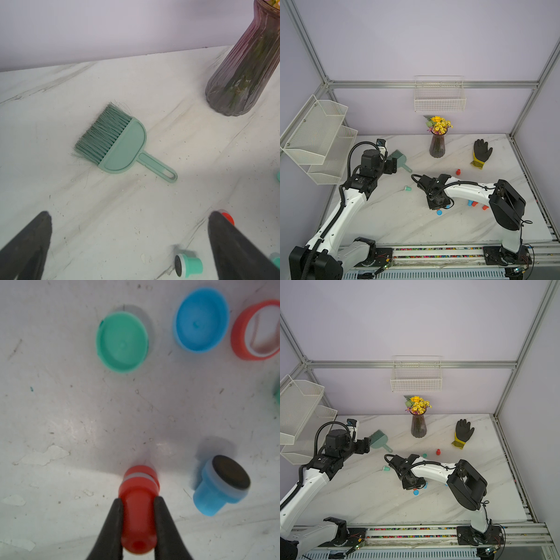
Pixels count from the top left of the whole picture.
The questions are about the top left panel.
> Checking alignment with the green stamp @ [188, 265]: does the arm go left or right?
right
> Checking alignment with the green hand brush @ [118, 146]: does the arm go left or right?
left
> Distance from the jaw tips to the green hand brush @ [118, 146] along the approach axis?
23.7 cm
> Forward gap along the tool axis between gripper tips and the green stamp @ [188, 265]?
7.8 cm
